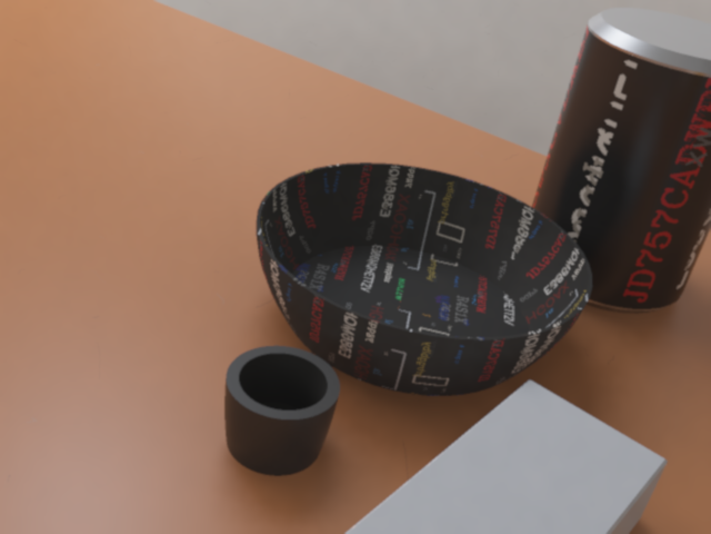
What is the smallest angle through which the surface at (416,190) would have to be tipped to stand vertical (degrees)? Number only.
15

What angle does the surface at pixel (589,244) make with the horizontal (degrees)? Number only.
90

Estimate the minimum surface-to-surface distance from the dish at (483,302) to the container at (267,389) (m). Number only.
0.014

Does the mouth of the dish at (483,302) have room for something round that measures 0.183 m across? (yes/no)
No

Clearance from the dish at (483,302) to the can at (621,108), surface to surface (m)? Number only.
0.009

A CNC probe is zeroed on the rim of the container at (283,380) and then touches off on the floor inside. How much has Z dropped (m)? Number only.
0.018

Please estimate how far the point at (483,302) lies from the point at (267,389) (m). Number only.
0.116

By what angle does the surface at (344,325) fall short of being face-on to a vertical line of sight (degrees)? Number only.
79

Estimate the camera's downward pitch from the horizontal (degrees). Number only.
31

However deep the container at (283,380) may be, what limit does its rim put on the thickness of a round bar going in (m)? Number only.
0.026

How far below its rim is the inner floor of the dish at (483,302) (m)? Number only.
0.033

